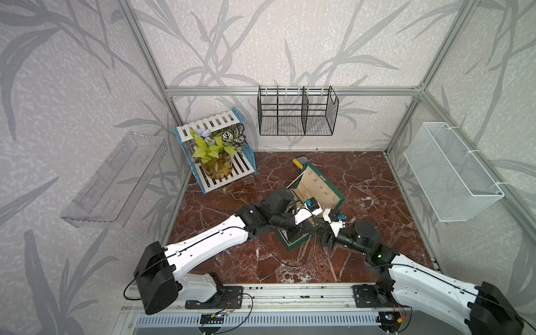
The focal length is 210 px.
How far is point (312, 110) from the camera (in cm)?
107.2
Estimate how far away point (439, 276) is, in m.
0.50
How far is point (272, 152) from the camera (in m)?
1.23
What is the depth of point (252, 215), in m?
0.55
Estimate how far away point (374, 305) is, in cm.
72.8
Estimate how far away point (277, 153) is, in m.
1.23
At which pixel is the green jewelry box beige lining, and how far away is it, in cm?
(314, 193), 90.1 cm
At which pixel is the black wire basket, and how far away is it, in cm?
(282, 112), 107.5 cm
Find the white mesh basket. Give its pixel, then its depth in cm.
(457, 186), 64.5 cm
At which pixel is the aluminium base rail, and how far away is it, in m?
(307, 309), 0.735 m
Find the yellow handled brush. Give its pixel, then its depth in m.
(299, 161), 1.154 m
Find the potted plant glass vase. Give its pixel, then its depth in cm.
(215, 153), 86.7 cm
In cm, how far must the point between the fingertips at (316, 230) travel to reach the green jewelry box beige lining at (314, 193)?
23.2
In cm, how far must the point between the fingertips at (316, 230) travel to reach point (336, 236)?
6.7
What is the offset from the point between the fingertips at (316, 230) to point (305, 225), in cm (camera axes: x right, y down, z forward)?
-4.3, -3.4, -6.9
